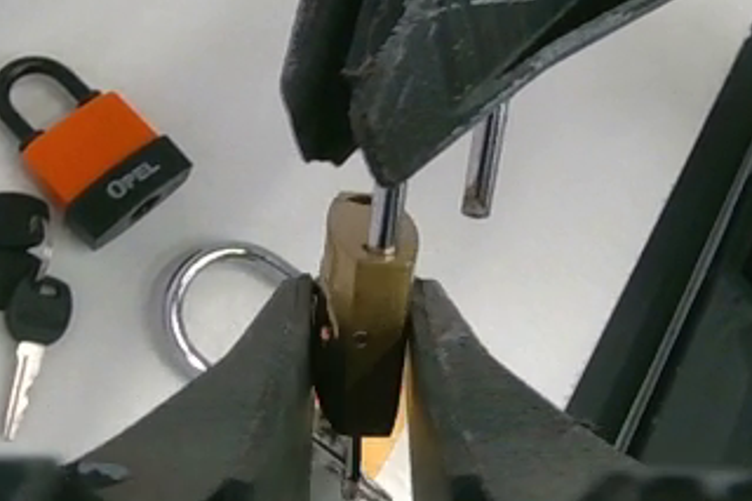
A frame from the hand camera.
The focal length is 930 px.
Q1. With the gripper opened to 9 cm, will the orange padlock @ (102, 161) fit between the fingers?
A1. Yes

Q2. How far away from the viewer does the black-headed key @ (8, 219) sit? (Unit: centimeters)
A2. Depth: 31 cm.

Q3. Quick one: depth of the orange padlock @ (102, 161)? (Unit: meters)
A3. It's about 0.32 m away.

